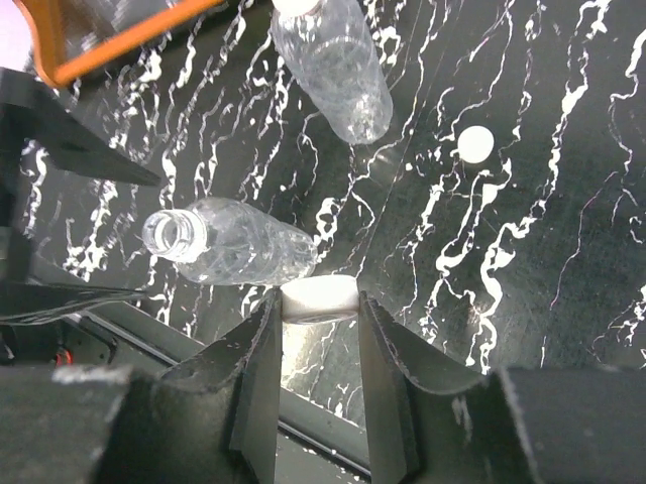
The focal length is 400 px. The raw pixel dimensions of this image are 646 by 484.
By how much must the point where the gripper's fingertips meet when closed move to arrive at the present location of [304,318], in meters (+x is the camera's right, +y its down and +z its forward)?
(-0.006, 0.006, -0.010)

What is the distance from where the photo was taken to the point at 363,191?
40.5cm

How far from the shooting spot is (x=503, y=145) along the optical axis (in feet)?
1.207

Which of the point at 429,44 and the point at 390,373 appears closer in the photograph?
the point at 390,373

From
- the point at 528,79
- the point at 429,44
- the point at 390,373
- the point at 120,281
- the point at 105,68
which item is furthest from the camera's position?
the point at 105,68

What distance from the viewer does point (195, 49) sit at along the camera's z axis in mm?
491

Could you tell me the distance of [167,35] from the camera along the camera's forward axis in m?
0.507

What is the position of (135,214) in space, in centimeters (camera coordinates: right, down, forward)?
(-24.0, -4.0, 49.4)

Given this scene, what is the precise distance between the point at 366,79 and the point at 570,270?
0.238 m

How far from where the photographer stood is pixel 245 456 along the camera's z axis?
64mm

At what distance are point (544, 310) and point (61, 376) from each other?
380 millimetres

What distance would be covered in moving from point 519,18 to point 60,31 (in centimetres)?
60.1

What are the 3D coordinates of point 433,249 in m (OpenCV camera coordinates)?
(0.102, 0.003, 0.378)

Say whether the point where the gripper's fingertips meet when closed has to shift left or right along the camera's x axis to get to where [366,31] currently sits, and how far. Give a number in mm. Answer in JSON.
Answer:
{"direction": "right", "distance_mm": 29}

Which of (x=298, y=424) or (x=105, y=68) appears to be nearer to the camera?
(x=298, y=424)

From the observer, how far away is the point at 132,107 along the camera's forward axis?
1.683 ft

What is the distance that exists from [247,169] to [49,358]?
336 millimetres

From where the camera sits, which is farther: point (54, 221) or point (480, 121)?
point (54, 221)

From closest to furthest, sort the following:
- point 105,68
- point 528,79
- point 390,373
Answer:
point 390,373 < point 528,79 < point 105,68

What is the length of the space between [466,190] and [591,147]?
0.111 metres

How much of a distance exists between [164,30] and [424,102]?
1.176 ft

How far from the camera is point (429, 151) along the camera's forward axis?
15.32 inches

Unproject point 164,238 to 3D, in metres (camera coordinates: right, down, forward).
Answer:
(-0.096, -0.005, 0.232)

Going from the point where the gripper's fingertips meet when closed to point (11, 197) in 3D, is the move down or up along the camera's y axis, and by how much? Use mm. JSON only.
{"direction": "up", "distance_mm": 50}

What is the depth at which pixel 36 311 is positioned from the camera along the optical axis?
0.762ft

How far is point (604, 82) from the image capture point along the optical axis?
34.8 cm

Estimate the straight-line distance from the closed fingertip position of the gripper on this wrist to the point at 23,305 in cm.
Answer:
19.1
